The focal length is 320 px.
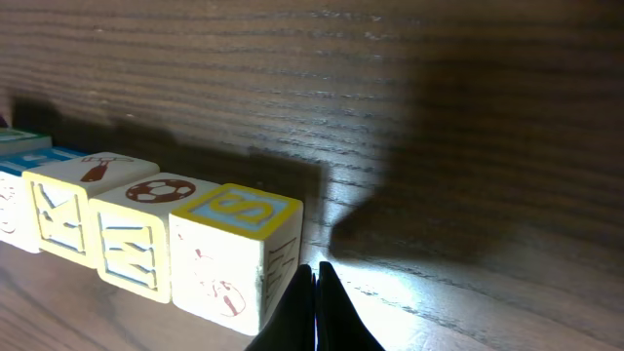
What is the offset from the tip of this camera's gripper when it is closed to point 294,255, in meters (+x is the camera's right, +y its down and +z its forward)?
(-0.004, -0.009, 0.006)

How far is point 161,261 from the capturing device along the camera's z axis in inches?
3.51

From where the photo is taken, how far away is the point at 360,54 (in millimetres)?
86

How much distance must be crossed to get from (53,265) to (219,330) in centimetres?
10.6

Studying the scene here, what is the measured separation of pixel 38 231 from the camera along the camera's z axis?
0.356 feet

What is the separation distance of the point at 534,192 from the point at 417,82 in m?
0.041

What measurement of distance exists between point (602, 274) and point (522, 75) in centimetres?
5.5

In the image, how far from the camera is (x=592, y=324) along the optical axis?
84mm

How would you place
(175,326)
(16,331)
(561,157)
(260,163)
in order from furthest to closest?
1. (16,331)
2. (175,326)
3. (260,163)
4. (561,157)

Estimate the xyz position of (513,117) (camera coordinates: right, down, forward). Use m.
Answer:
(0.050, -0.014, 0.077)

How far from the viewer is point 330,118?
93mm

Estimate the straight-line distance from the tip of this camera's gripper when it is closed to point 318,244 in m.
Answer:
0.016

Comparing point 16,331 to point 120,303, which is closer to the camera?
point 120,303

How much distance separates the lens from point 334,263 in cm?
10.6

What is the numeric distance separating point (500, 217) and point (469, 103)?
3.2 centimetres

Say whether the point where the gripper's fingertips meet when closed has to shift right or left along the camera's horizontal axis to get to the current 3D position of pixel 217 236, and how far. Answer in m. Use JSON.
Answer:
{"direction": "left", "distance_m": 0.023}

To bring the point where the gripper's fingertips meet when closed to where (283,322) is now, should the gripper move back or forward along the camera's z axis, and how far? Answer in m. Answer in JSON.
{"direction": "back", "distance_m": 0.032}

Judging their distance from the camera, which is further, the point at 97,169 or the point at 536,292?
the point at 97,169

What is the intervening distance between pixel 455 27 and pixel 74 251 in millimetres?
132

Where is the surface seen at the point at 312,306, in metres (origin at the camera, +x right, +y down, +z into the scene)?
(0.001, 0.033, 0.078)

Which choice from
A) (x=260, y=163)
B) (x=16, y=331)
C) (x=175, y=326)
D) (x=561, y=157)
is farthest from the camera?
(x=16, y=331)

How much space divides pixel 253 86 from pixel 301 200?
0.129 ft

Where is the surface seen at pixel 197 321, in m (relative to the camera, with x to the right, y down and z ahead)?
(-0.049, 0.065, 0.139)

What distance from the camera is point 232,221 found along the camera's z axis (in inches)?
3.30

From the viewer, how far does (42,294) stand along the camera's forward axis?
179 mm

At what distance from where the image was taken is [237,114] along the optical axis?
10.4cm

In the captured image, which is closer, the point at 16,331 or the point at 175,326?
the point at 175,326
